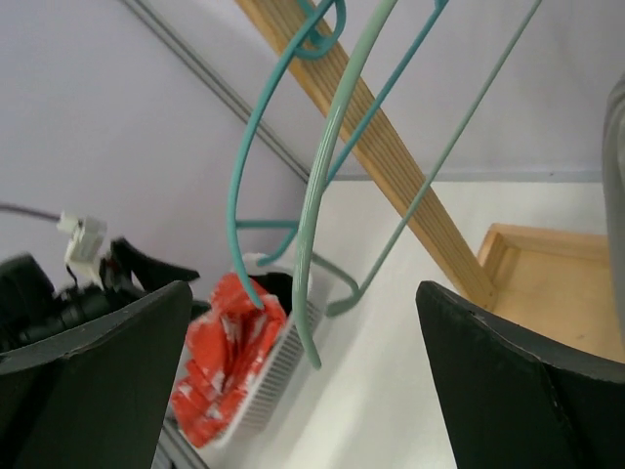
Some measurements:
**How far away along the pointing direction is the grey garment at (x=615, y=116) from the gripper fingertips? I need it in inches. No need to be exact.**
7

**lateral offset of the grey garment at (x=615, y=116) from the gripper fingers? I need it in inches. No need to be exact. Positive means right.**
10

